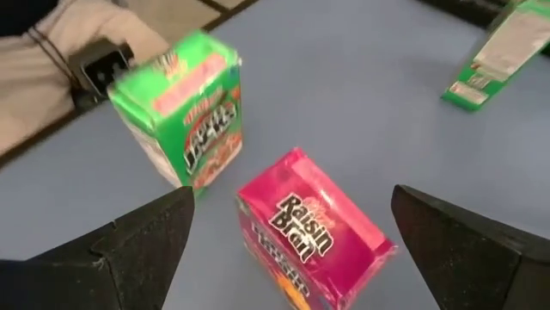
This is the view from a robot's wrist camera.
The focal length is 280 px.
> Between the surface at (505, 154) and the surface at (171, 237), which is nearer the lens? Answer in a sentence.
Looking at the surface at (171, 237) and the surface at (505, 154), the camera sits closer to the surface at (171, 237).
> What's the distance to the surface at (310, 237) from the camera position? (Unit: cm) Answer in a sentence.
The estimated depth of the surface at (310, 237) from the camera is 12.4 centimetres.
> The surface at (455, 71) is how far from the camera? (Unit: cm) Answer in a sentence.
The distance from the camera to the surface at (455, 71) is 36.4 centimetres.
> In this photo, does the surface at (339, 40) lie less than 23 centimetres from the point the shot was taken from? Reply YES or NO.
NO
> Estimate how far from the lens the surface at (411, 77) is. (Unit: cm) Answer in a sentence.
From the viewpoint of this photo, the surface at (411, 77) is 35.5 centimetres away.
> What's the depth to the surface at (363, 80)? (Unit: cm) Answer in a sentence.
The camera sees the surface at (363, 80) at a depth of 34.9 centimetres.
